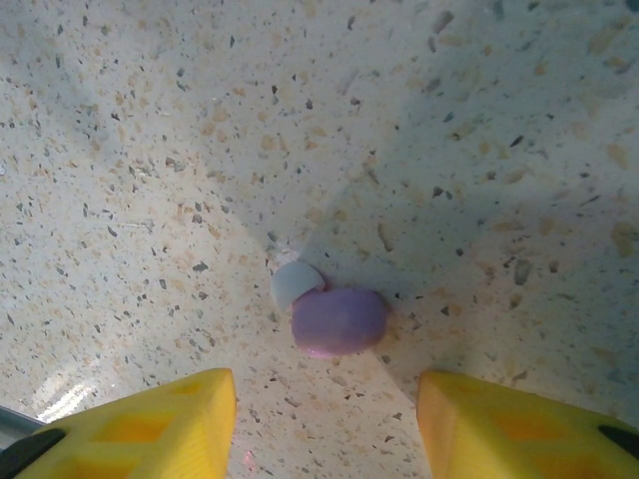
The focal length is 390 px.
Operator: What is the depth value of the point at x=339, y=321? Answer in a sentence.
Robot: From the viewpoint of this photo, the point at x=339, y=321 is 79 millimetres away.
Operator: What's the distance to point x=274, y=52 from the camera position? Answer in a sentence.
Robot: The camera's distance to point x=274, y=52 comes out to 77 millimetres.
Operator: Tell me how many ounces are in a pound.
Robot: 16 ounces
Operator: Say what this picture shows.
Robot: A small rounded purple object with a pale, whitish piece beside it lies on a speckled surface in front of two yellow gripper fingers.
Operator: Depth reading at point x=187, y=22? Answer in a sentence.
Robot: From the lens, point x=187, y=22 is about 83 millimetres away.
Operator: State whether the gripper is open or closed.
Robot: It is open.
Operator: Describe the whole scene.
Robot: A pale surface speckled with brown, tan and dark flecks fills the view, with soft shadows falling across it. A rounded purple object and a smaller pale piece touching it sit near the middle. Two yellow gripper fingers reach in from the bottom corners.
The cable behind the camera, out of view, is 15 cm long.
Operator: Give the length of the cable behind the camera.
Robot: The cable is 15 cm long.
